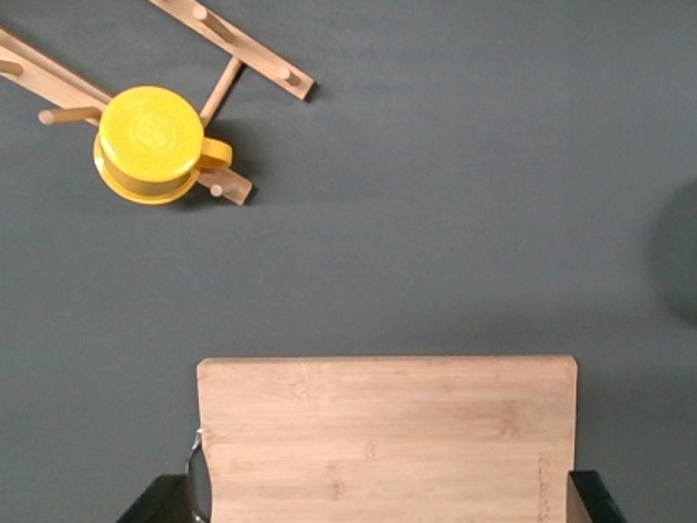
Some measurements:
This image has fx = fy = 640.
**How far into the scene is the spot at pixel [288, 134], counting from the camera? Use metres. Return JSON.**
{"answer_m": 0.55}

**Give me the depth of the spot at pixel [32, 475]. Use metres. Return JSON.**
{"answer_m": 0.62}

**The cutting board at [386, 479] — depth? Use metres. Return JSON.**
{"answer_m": 0.57}

